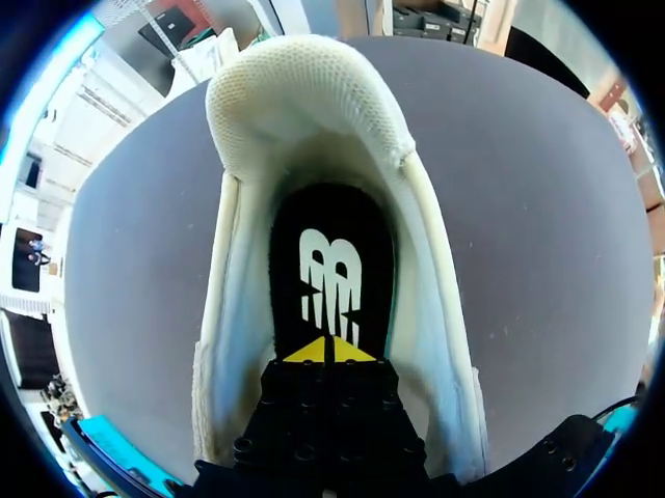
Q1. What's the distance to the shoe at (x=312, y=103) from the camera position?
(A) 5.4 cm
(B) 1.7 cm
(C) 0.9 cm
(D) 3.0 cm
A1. A

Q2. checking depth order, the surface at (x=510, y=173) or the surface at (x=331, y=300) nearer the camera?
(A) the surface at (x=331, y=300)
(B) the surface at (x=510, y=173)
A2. A

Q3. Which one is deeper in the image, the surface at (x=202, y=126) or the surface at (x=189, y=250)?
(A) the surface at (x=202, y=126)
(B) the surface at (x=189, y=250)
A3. A

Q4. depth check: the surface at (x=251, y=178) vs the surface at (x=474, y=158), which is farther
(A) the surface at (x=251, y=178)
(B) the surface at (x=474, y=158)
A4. B

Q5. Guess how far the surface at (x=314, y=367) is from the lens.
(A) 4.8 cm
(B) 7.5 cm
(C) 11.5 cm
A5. B

